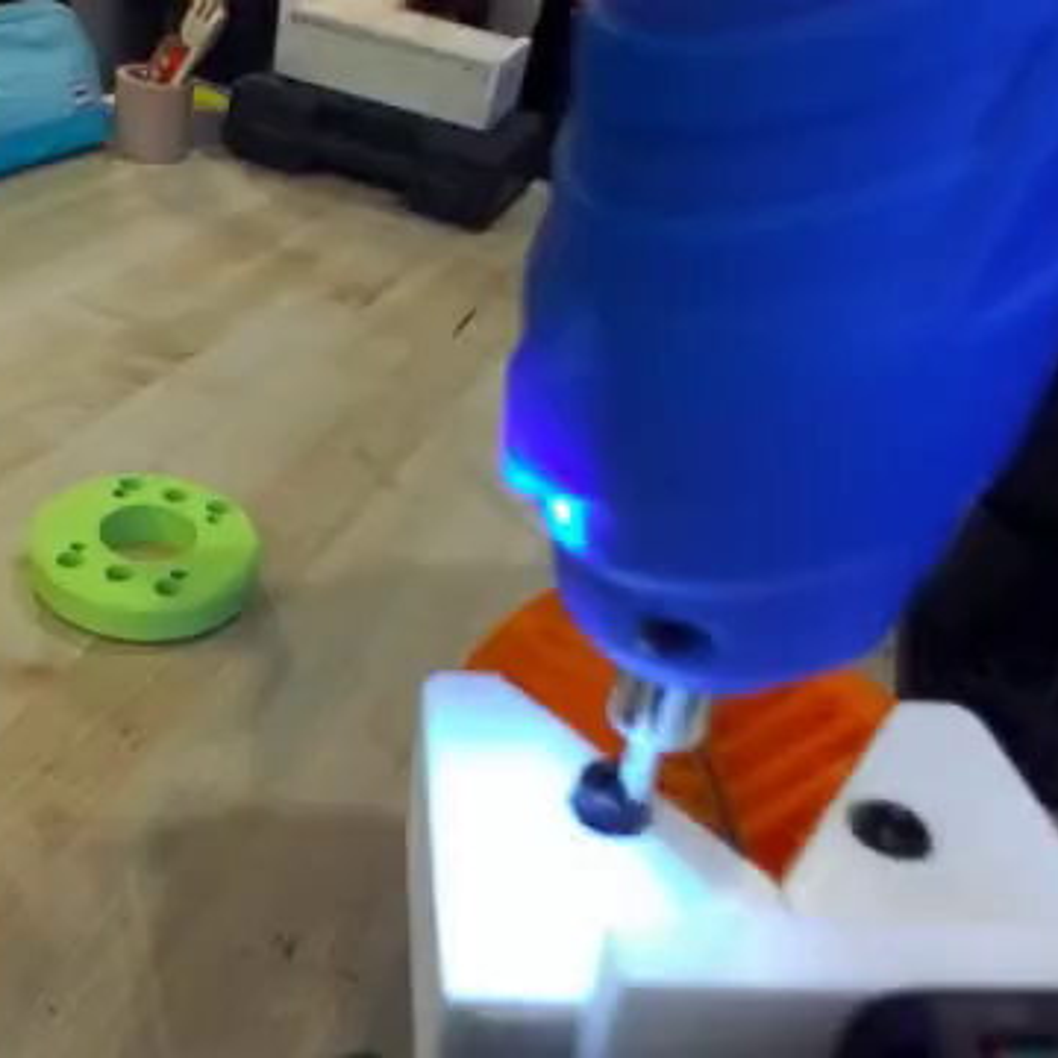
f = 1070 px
**Tell me if the lime-green disc would slide into a 2 inches opening without touching the sides.**
nope

